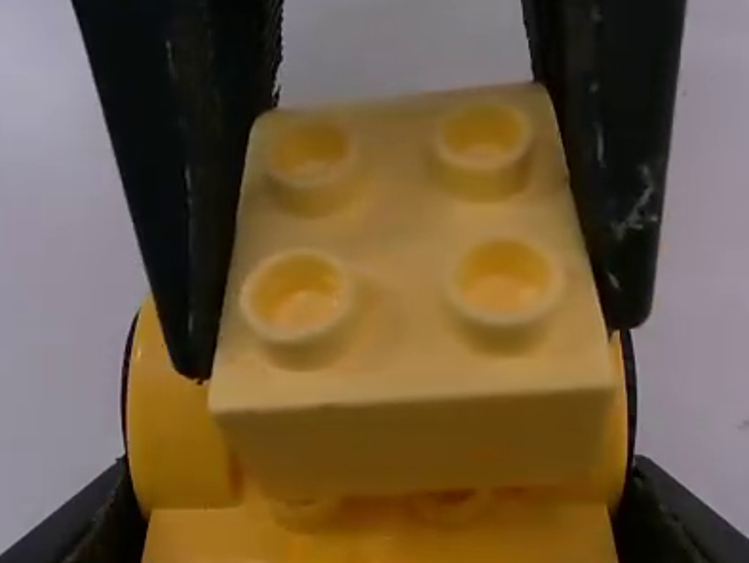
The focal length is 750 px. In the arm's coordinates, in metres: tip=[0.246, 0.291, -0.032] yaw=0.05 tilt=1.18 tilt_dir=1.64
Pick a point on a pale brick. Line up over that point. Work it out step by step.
Pale brick: pixel (403, 280)
Spot straight below the gripper: (384, 504)
Error right in the picture: about 0.004 m
Error up in the picture: about 0.004 m
Picture right, in the arm's axes = (cos(yaw), sin(yaw)) = (cos(0.05), sin(0.05)) = (0.999, 0.050)
Picture up, in the arm's axes = (-sin(yaw), cos(yaw)) = (-0.050, 0.999)
Move = error right * picture right + error up * picture up = 0.004 * (0.999, 0.050) + 0.004 * (-0.050, 0.999) = (0.004, 0.004) m
Target = tip + move = (0.246, 0.291) + (0.004, 0.004) = (0.250, 0.295) m
Length of the move = sqrt(0.004^2 + 0.004^2) = 0.006 m
Lined up already (within 0.02 m)? 0.006 < 0.02, so yes
